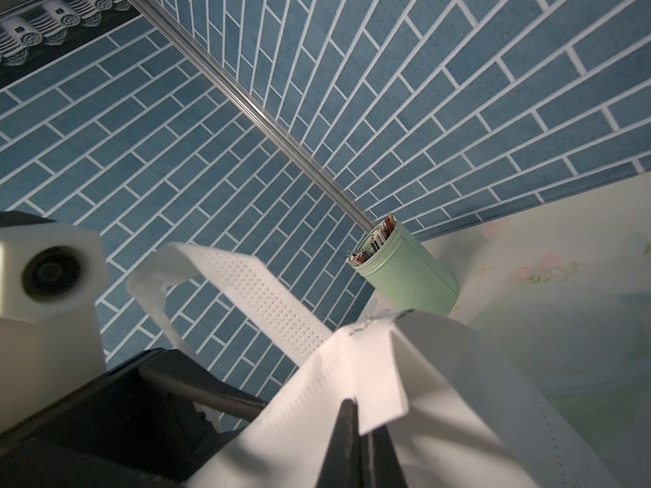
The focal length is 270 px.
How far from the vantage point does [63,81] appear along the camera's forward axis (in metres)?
0.641

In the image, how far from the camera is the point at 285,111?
713 millimetres

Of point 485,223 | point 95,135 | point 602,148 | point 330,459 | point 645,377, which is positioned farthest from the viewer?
point 95,135

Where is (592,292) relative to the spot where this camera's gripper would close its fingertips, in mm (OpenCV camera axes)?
(282, -4, 177)

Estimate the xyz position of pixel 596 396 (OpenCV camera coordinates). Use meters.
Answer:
(0.237, 0.124, 0.212)

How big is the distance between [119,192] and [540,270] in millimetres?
796

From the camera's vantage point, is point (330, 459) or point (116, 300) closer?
point (330, 459)

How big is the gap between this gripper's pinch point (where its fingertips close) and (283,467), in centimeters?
3.8

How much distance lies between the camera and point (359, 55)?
1.562 ft

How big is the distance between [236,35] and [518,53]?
21.94 inches

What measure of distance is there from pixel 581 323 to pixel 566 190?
0.247 metres

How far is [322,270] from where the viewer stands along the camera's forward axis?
30.35 inches

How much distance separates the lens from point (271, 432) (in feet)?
0.345

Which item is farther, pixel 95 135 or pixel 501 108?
pixel 95 135

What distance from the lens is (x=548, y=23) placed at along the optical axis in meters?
0.296

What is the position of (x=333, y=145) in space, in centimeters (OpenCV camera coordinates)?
(2.4, -22.8, 69.6)

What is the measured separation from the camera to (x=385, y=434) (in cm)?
7.2

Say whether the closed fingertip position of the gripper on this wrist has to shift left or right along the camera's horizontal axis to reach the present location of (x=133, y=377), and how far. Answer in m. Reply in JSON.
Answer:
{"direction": "left", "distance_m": 0.102}

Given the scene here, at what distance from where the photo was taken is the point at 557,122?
0.354 m

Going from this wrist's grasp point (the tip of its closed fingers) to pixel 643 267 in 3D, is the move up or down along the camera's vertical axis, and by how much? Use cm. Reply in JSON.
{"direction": "up", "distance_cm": 3.2}

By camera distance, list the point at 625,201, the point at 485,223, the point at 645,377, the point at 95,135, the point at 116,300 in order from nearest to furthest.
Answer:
the point at 645,377 → the point at 625,201 → the point at 485,223 → the point at 116,300 → the point at 95,135

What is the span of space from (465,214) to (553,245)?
0.238 metres

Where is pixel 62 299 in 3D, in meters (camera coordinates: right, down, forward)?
(-0.097, 0.020, 0.112)

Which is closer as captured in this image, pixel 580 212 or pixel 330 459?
pixel 330 459

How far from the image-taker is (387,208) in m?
0.743

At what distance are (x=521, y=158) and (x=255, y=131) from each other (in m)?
0.636

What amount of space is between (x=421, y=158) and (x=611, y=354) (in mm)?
418
